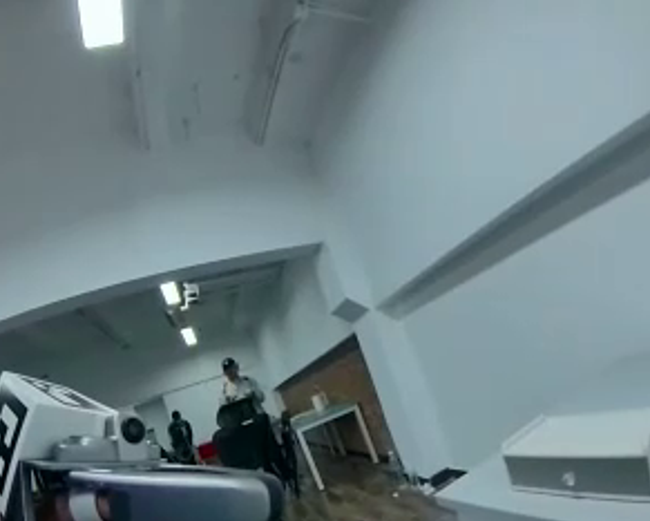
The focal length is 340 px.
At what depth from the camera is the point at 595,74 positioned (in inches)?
35.71

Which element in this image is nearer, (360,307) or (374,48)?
(374,48)

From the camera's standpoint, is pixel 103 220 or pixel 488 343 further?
pixel 103 220

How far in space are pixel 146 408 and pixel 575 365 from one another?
534.8cm

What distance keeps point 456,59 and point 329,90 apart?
117.7 centimetres

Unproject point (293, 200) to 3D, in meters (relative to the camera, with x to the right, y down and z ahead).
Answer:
(-0.233, -0.451, 2.592)

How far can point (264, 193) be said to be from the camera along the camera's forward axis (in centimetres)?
254.3

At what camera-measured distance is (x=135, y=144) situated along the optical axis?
7.905 ft

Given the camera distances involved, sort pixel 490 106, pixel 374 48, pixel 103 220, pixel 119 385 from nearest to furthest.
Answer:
pixel 490 106
pixel 374 48
pixel 103 220
pixel 119 385

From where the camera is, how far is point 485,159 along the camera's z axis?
1.37m

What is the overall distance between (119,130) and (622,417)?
306.6 cm

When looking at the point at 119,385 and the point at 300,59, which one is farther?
the point at 119,385

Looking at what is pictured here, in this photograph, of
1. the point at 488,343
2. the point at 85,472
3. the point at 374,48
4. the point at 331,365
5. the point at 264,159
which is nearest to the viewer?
the point at 85,472

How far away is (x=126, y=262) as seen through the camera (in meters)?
2.07

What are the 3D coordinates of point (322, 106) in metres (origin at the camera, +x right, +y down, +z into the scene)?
(-0.032, -1.151, 2.545)

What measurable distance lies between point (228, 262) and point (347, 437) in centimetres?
243.0

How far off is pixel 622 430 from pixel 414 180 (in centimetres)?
162.7

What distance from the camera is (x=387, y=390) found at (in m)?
2.23

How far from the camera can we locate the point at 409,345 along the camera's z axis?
223.7 centimetres

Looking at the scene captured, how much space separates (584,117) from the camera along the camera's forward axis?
968 mm

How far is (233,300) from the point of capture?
17.762 feet

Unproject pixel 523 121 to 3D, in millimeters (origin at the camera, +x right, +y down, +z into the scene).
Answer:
(734, -569, 1184)

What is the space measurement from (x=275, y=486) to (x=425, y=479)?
2.38 metres
